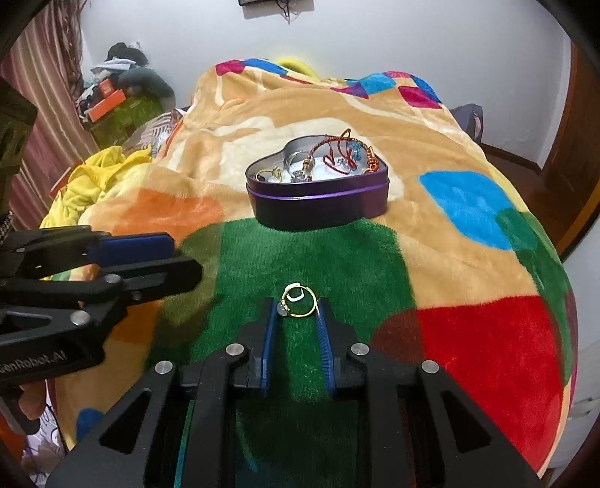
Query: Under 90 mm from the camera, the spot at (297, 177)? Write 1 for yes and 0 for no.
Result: 0
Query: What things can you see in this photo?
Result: There is a ring, an open tin of jewelry, a colorful blanket, black gripper parts, a yellow cloth, a curtain and a pile of belongings.
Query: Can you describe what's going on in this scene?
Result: A black gripper with blue-lined jaws is holding a ring above a soft, multicolored blanket. Behind it sits an open dark purple container with jewelry inside. The room beyond has pale walls, a curtain and a heap of items on the left, and a brown door on the right.
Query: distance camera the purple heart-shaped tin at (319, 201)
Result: Estimated at 140 mm.
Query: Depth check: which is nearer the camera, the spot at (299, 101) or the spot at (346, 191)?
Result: The spot at (346, 191), I think.
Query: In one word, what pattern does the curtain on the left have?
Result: Striped
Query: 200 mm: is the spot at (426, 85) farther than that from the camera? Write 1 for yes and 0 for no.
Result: 1
